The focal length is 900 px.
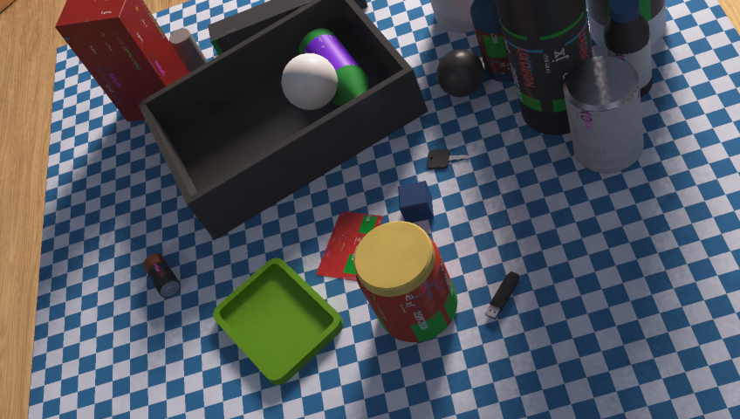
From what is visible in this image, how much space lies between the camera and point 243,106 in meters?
1.190

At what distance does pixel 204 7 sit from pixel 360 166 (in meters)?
0.434

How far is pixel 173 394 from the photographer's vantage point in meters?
0.967

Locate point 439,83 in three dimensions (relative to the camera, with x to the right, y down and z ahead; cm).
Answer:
(8.2, -15.0, 107.3)

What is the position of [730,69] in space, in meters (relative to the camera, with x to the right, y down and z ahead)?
(0.400, -0.155, 1.002)

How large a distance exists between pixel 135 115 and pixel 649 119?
0.670 m

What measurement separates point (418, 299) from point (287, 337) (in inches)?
7.14

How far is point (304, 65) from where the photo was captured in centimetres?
104.8

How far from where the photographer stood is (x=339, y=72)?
3.601ft

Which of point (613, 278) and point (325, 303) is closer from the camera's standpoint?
point (613, 278)

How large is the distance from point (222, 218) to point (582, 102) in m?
0.432

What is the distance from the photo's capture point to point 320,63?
1054 millimetres

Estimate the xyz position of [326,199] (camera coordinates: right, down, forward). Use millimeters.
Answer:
(-51, -12, 1061)

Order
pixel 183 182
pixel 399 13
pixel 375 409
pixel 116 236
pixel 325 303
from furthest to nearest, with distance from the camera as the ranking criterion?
pixel 399 13
pixel 116 236
pixel 183 182
pixel 325 303
pixel 375 409

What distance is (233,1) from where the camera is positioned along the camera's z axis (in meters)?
1.331

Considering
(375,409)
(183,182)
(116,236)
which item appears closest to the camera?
(375,409)

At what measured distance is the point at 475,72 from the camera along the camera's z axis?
1.053 meters

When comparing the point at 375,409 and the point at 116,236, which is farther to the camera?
the point at 116,236

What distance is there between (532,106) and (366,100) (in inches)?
7.40

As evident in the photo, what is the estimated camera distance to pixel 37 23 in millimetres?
2588

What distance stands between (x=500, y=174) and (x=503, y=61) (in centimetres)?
14.2

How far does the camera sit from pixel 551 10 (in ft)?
2.858

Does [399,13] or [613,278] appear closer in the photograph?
[613,278]
